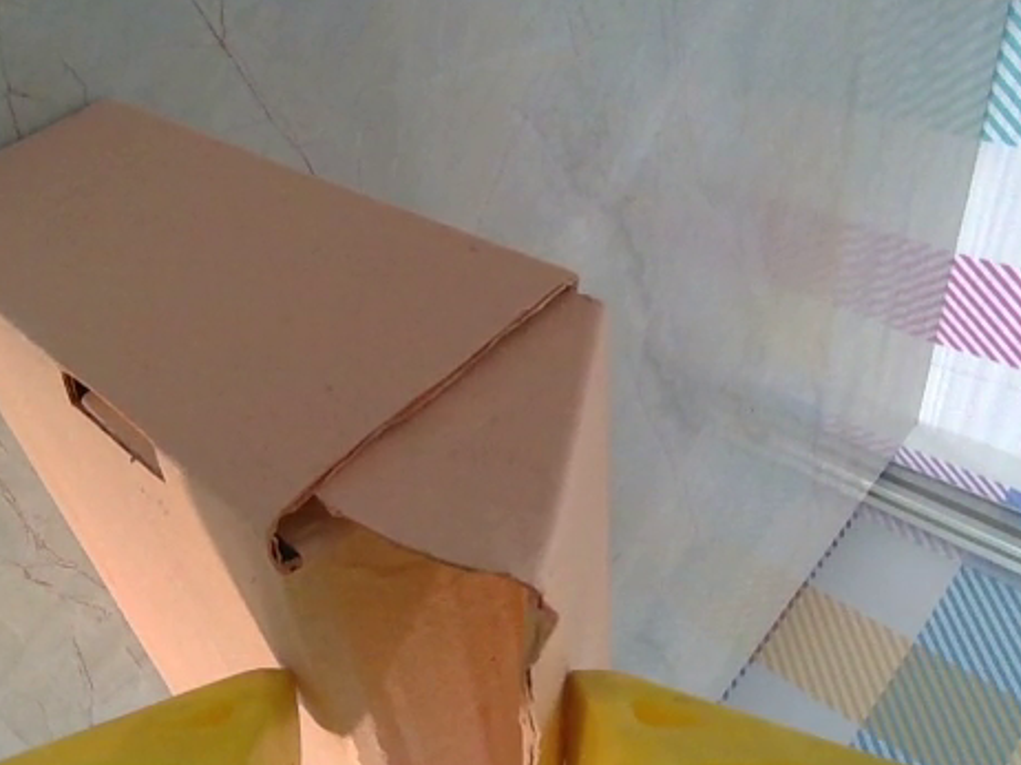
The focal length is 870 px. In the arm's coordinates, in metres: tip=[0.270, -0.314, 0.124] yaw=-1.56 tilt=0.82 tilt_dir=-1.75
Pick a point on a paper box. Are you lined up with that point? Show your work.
Paper box: pixel (306, 410)
Going straight down, the gripper lands at: (430, 718)
Gap right in the picture ≈ -0.001 m
Gap up in the picture ≈ 0.034 m
Picture right, in the arm's axes = (cos(yaw), sin(yaw)) = (cos(-1.56), sin(-1.56)) = (0.011, -1.000)
Picture up, in the arm's axes = (-sin(yaw), cos(yaw)) = (1.000, 0.011)
Move = gap right * picture right + gap up * picture up = -0.001 * (0.011, -1.000) + 0.034 * (1.000, 0.011) = (0.034, 0.001) m
New position = tip + move = (0.270, -0.314) + (0.034, 0.001) = (0.304, -0.313) m
Distance to move = sqrt(0.034^2 + 0.001^2) = 0.034 m
Lined up (within 0.02 m)? 0.034 >= 0.02, so no
